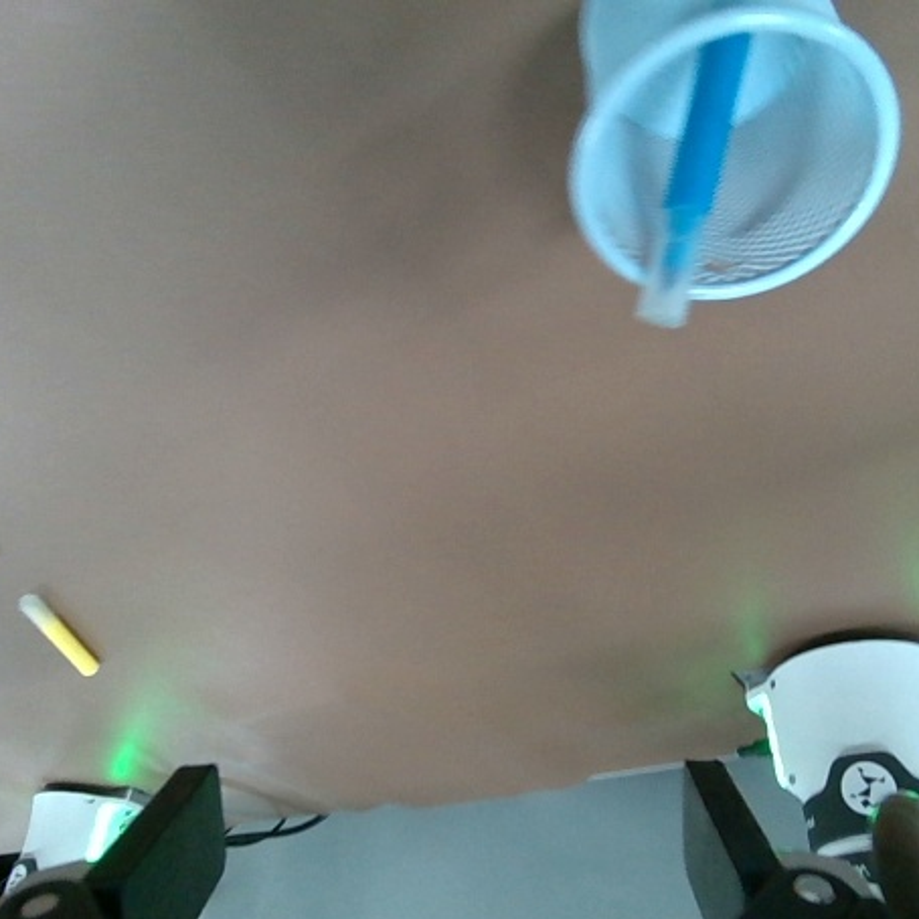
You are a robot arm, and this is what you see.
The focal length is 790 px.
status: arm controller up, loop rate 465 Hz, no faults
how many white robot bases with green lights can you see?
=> There are two white robot bases with green lights.
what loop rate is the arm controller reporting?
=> The arm controller is reporting a loop rate of 465 Hz.
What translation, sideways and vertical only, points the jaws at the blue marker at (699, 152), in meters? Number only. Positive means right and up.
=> (0.073, 0.155)
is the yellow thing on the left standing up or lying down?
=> It's lying down on the table.
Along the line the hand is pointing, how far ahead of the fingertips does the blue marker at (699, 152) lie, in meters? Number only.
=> 0.101
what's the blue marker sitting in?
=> It's in the round mesh cup.
